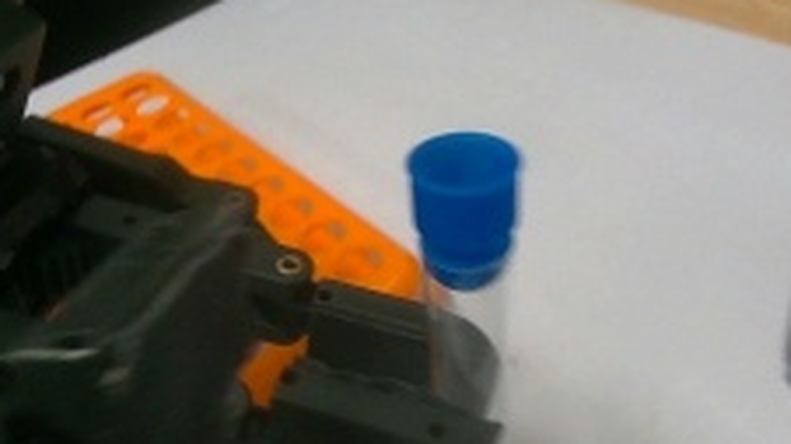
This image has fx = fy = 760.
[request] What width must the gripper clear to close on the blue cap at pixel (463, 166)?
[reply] Maybe 0.014 m.
